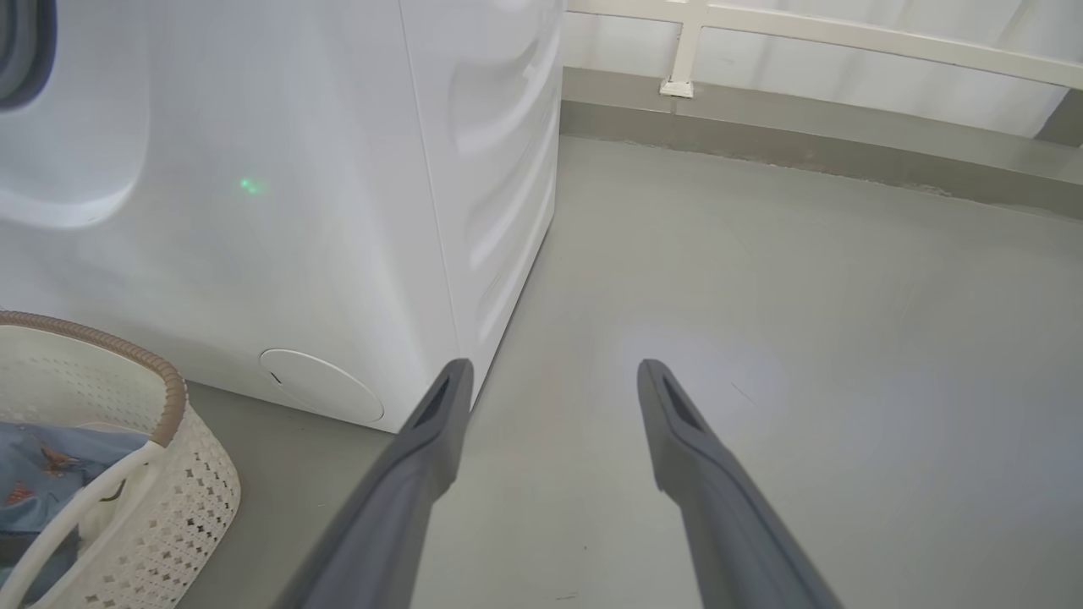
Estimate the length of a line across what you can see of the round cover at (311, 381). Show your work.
Real size: about 10.6 cm
Edges: (261, 353), (377, 419)
Size in the image = sqrt((377 - 261)^2 + (419 - 353)^2) = 133 px
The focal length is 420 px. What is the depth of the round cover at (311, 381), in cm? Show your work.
Distance from the camera = focal length * real size / size in the image = 420 * 10.6 / 133 = 33.5 cm
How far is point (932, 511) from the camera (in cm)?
35.9
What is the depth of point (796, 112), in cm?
88.5
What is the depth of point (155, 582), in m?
0.262
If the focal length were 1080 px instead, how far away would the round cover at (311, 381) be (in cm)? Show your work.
Distance from the camera = focal length * real size / size in the image = 1080 * 10.6 / 133 = 86.1 cm
